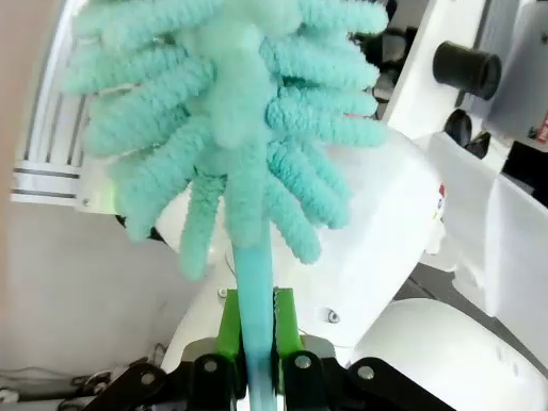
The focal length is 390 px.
How far off is the duster seen at column 228, row 98 from whoever took this picture? -> Roughly 8.3 centimeters.
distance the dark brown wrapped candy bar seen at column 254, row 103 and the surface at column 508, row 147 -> No dark brown wrapped candy bar in view, so I can't say.
